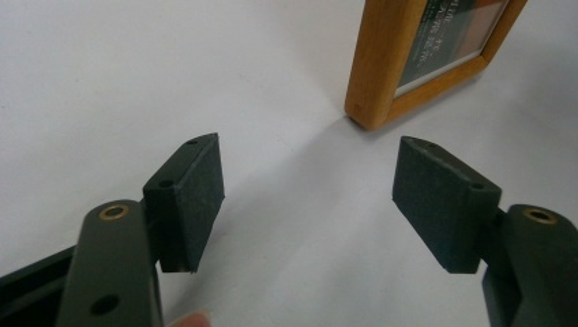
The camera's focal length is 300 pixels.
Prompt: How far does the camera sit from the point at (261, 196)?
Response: Close to 12.9 cm.

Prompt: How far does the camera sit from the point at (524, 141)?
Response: Close to 18.6 cm.

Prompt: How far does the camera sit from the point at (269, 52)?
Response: Close to 17.8 cm.

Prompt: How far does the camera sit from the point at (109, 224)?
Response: Close to 6.5 cm.

